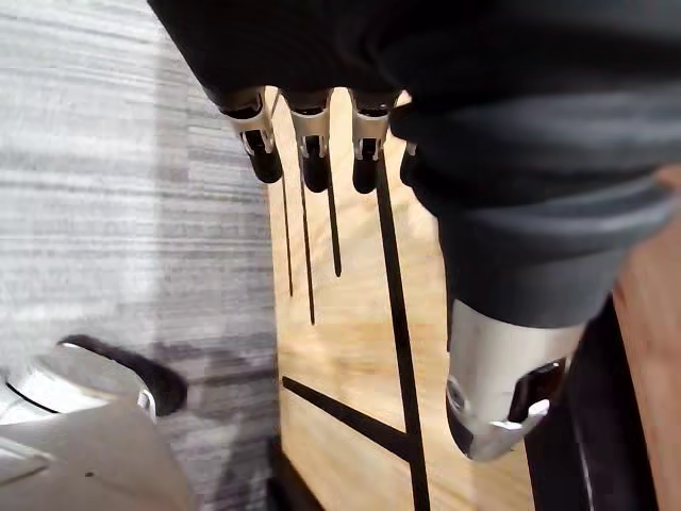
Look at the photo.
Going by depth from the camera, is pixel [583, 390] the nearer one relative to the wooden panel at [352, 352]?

yes

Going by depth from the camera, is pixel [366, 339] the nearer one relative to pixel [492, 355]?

no

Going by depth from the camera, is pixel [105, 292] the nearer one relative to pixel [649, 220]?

no

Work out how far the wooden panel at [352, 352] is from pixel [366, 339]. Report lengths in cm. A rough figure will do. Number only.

4

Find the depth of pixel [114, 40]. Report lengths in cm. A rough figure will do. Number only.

69

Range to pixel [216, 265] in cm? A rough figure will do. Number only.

68

